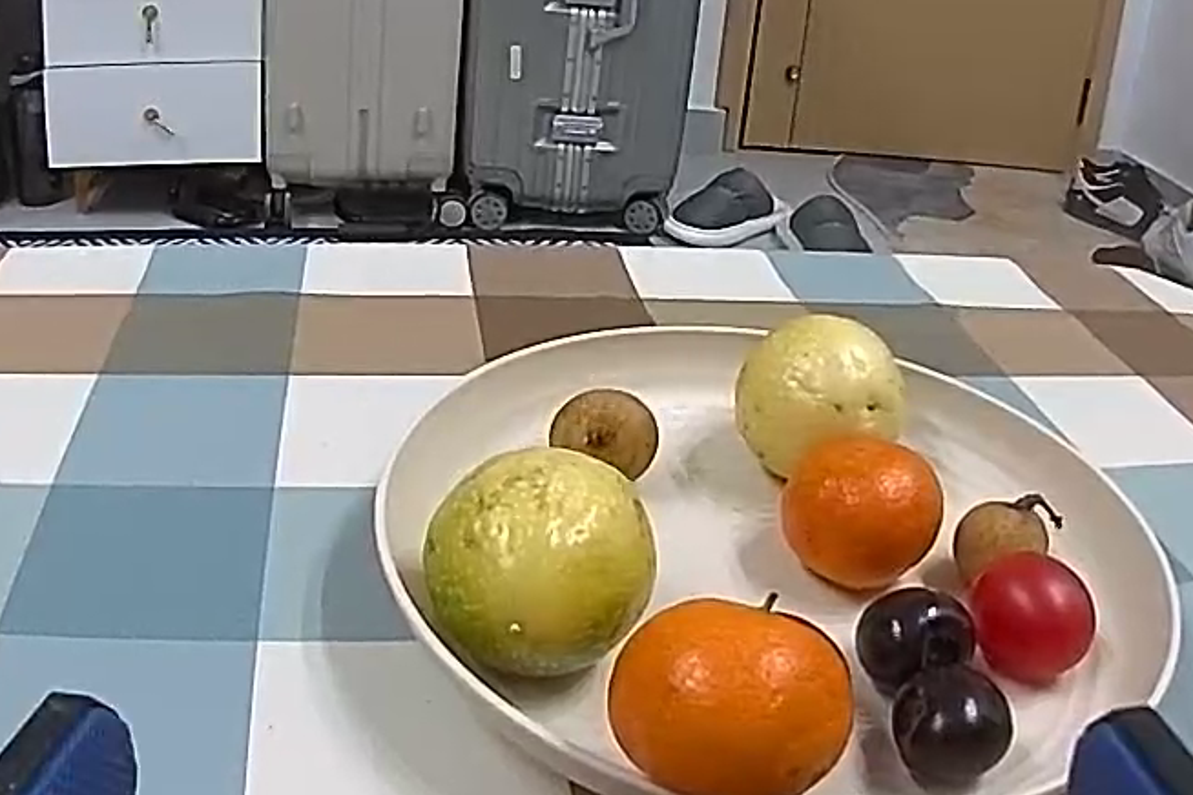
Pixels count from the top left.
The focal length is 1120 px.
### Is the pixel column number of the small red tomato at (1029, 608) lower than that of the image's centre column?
No.

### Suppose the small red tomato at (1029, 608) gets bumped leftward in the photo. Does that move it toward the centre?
Yes.

